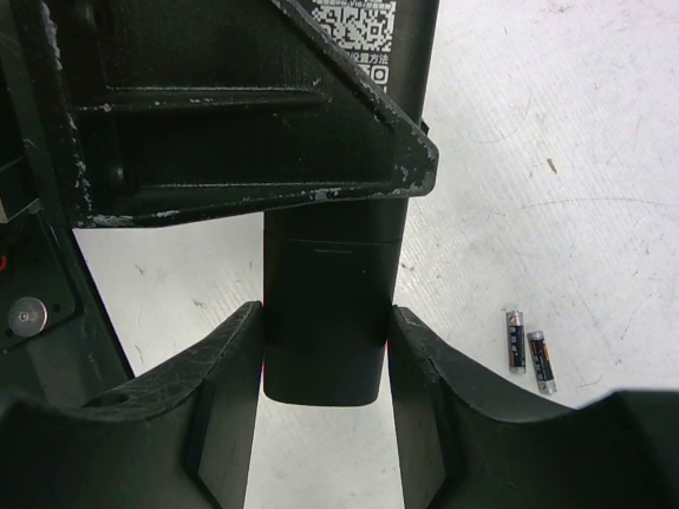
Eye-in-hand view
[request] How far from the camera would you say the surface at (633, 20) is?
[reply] Estimated at 13.9 inches.
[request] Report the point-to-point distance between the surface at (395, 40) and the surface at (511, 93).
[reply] That's roughly 10.9 inches.
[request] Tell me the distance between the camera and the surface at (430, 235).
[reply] Somewhere near 13.4 inches.
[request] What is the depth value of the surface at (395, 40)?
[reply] 4.3 inches or so.
